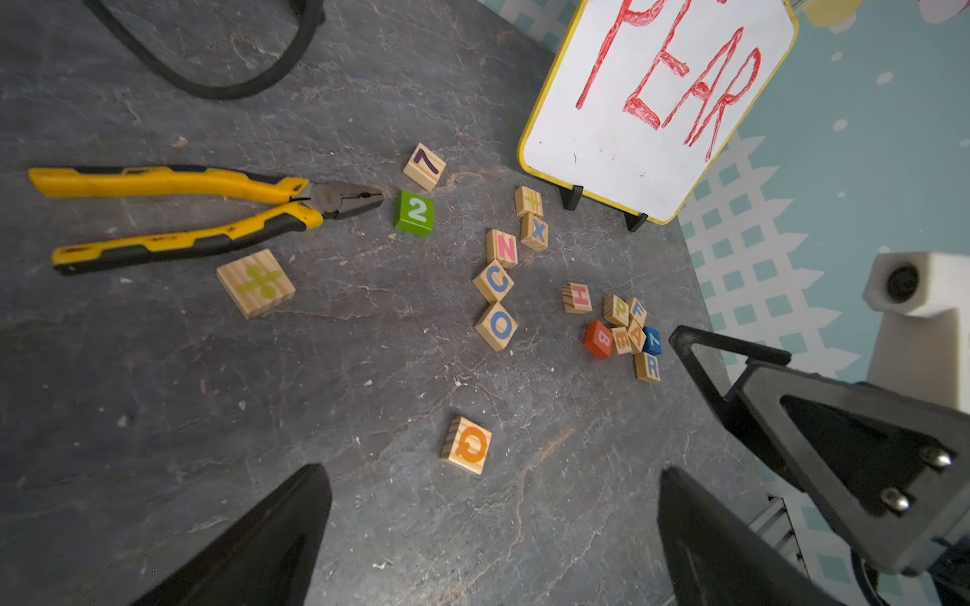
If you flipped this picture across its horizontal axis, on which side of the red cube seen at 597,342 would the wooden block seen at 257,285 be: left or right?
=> left
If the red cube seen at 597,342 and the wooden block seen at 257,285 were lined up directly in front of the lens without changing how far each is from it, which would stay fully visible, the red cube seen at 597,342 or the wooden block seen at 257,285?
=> the wooden block
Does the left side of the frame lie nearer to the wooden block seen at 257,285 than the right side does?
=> yes
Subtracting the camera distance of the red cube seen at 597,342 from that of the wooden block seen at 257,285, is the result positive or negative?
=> negative
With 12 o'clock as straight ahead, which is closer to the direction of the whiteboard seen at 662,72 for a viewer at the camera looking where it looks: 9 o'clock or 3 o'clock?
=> 3 o'clock
